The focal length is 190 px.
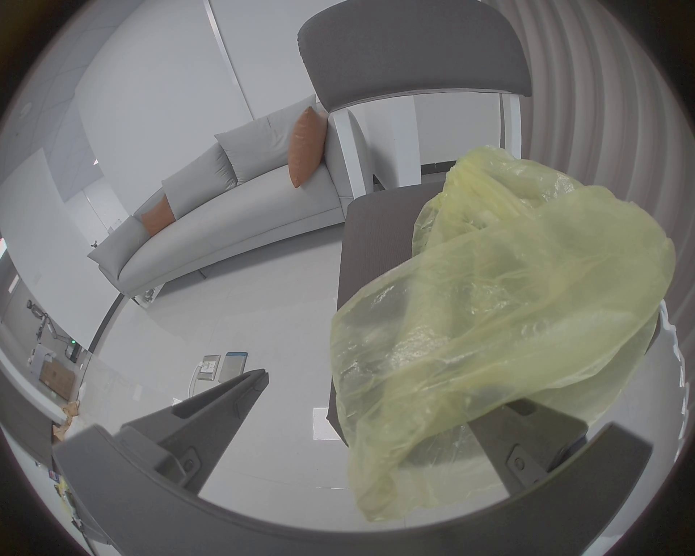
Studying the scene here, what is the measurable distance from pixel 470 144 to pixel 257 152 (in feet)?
5.56

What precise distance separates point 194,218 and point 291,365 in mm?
1062

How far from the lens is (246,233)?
0.91 m

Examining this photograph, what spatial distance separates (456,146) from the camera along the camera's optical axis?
125.3cm

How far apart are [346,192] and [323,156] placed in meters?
0.20

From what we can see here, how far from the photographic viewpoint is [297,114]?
0.89 metres

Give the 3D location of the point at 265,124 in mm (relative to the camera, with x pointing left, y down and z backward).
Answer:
(513, -965, -912)

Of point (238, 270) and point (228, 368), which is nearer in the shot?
point (228, 368)

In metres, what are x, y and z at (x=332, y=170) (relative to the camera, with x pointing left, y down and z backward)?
(0.066, -0.475, -0.757)

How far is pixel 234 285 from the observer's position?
104.2 cm

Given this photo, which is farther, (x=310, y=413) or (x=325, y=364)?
(x=325, y=364)

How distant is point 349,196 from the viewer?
0.81m

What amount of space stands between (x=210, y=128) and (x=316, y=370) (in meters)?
1.88

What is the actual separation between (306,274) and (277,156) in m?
0.79

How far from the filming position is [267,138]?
94.9 centimetres

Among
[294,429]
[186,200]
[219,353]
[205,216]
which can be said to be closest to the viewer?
[294,429]

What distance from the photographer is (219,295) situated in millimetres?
1014

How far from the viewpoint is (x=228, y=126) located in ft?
3.50

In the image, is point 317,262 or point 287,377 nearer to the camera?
point 287,377

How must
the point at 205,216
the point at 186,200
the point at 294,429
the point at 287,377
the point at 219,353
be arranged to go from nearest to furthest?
1. the point at 294,429
2. the point at 287,377
3. the point at 219,353
4. the point at 205,216
5. the point at 186,200

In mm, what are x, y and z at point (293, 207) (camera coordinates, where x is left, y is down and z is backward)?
(254, -334, -829)

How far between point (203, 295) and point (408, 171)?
55.89 inches

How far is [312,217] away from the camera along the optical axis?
0.90 meters
